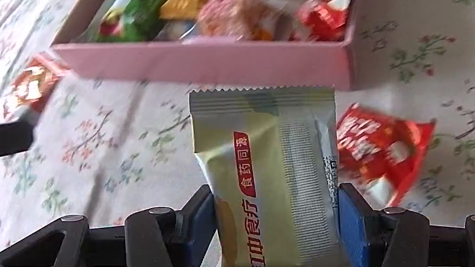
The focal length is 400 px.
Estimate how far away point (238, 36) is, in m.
0.27
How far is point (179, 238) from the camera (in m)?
0.09
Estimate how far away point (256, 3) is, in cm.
27.1
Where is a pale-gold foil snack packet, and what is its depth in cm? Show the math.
Position in the image: (272, 182)
Opposite edges: (213, 192), (337, 183)
Apparent size = sqrt((337 - 213)^2 + (192 - 183)^2) = 124 px
True size ≈ 4.2 cm
Depth = focal length * true size / apparent size = 400 * 4.2 / 124 = 13.5 cm
